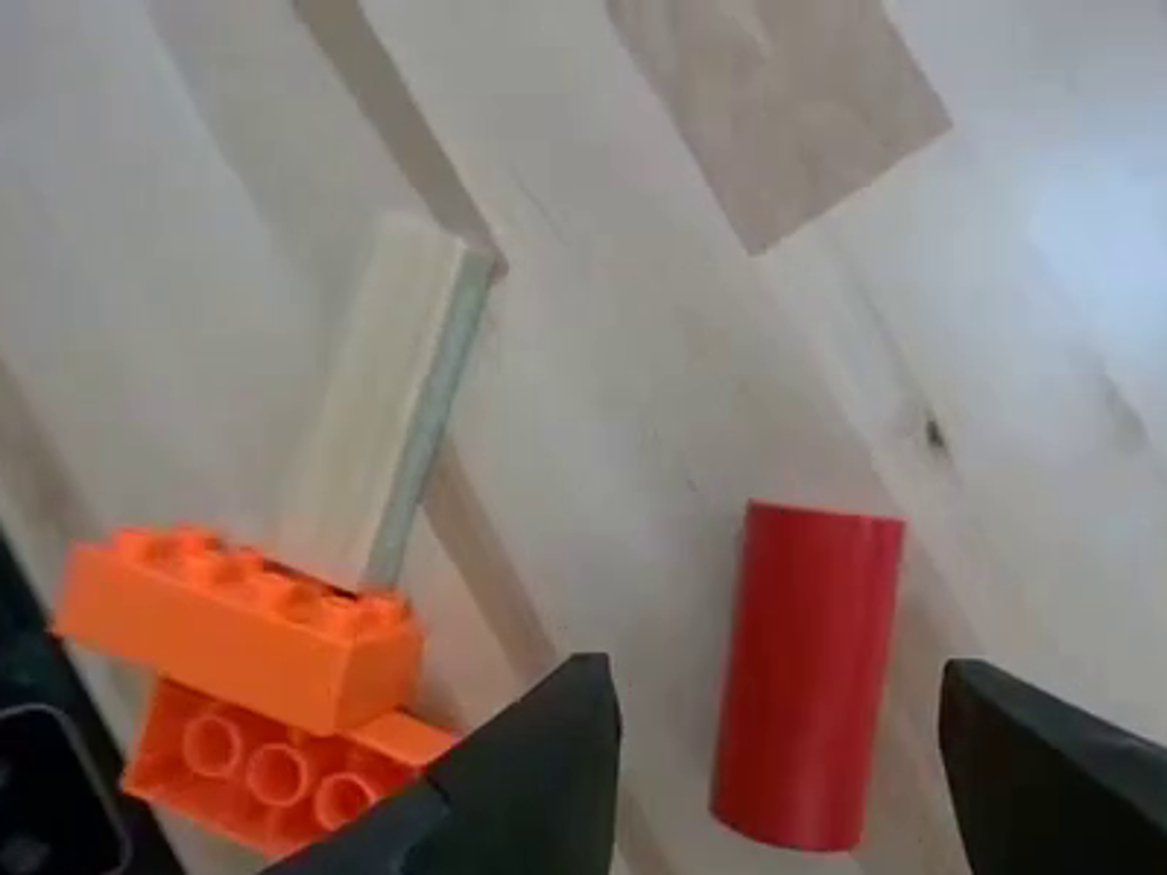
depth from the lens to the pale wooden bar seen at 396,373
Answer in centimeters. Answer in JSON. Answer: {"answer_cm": 19.7}
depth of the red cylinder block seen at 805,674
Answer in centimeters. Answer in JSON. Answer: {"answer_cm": 16.4}
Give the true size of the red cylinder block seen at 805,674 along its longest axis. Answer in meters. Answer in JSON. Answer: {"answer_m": 0.059}
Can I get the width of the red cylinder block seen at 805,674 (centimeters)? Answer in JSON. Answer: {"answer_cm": 2.7}
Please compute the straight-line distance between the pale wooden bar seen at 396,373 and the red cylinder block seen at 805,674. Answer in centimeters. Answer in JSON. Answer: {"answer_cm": 10.5}
